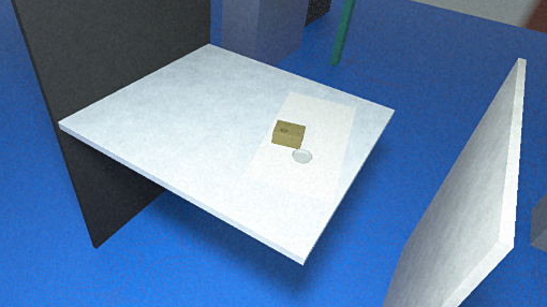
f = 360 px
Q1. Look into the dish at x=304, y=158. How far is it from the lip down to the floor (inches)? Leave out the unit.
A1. 0.4

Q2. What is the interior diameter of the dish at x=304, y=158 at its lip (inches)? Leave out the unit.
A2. 2.4

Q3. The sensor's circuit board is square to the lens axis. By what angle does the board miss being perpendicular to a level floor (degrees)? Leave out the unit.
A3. 39

